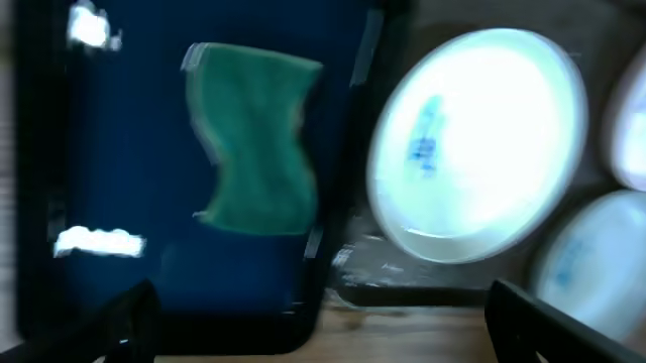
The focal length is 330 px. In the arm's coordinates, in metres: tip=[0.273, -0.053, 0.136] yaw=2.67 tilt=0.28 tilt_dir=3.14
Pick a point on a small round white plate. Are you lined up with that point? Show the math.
Small round white plate: pixel (476, 147)
Where the gripper would land: (273, 174)
Gap right in the picture ≈ 0.169 m
Gap up in the picture ≈ 0.004 m
Picture right, in the arm's axes = (cos(yaw), sin(yaw)) = (cos(2.67), sin(2.67)) = (-0.891, 0.454)
Picture up, in the arm's axes = (-sin(yaw), cos(yaw)) = (-0.454, -0.891)
Move = gap right × picture right + gap up × picture up = 0.169 × (-0.891, 0.454) + 0.004 × (-0.454, -0.891) = (-0.152, 0.073) m
Goal = tip + move = (0.273, -0.053) + (-0.152, 0.073) = (0.121, 0.020) m
Length of the move = √((-0.152)² + 0.073²) = 0.169 m
Lined up (within 0.02 m)? 0.169 ≥ 0.02, so no
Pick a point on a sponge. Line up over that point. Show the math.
Sponge: pixel (249, 84)
Where the gripper would land: (273, 174)
Gap right in the picture ≈ -0.012 m
Gap up in the picture ≈ 0.054 m
Picture right, in the arm's axes = (cos(yaw), sin(yaw)) = (cos(2.67), sin(2.67)) = (-0.891, 0.454)
Picture up, in the arm's axes = (-sin(yaw), cos(yaw)) = (-0.454, -0.891)
Move = gap right × picture right + gap up × picture up = -0.012 × (-0.891, 0.454) + 0.054 × (-0.454, -0.891) = (-0.014, -0.054) m
Goal = tip + move = (0.273, -0.053) + (-0.014, -0.054) = (0.259, -0.107) m
Length of the move = √((-0.014)² + (-0.054)²) = 0.056 m
Lined up already (within 0.02 m)? 0.056 ≥ 0.02, so no
